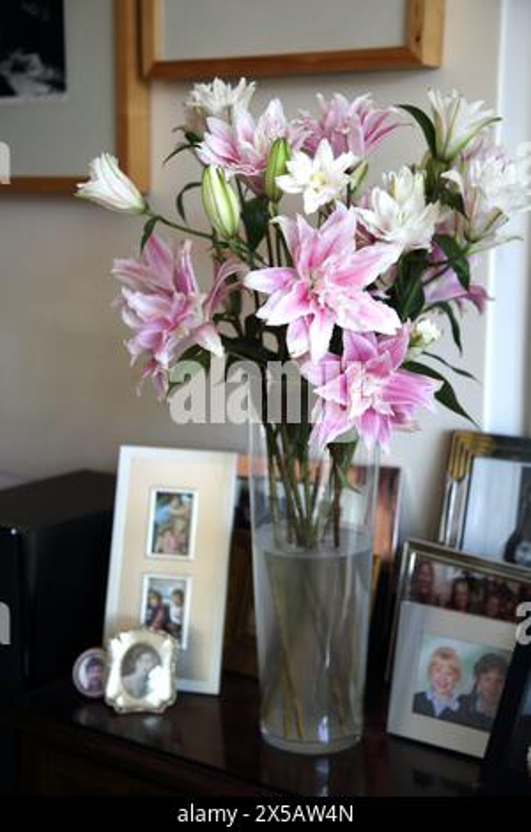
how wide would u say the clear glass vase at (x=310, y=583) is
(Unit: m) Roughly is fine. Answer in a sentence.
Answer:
The breadth of the clear glass vase at (x=310, y=583) is about 0.11 m.
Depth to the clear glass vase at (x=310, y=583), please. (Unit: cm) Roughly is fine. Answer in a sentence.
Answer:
Seen from the camera, the clear glass vase at (x=310, y=583) lies at a depth of 147 cm.
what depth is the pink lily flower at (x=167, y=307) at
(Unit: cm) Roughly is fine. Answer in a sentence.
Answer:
The camera sees the pink lily flower at (x=167, y=307) at a depth of 140 cm.
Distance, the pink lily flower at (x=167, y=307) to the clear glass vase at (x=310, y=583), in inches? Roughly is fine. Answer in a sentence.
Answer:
From the pink lily flower at (x=167, y=307) to the clear glass vase at (x=310, y=583) it is 11 in.
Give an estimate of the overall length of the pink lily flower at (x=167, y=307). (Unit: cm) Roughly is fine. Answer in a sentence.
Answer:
The true length of the pink lily flower at (x=167, y=307), not its pixel size, is 14 cm.
